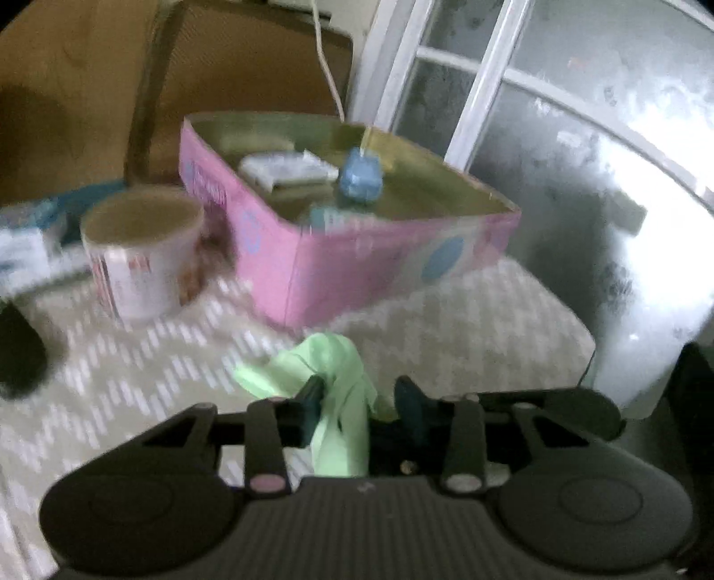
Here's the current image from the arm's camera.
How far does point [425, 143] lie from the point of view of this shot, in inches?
21.9
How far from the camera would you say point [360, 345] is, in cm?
20.9
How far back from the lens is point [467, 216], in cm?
39.7
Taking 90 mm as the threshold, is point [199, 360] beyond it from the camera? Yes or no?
Yes.
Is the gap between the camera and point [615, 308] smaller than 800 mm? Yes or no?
Yes.
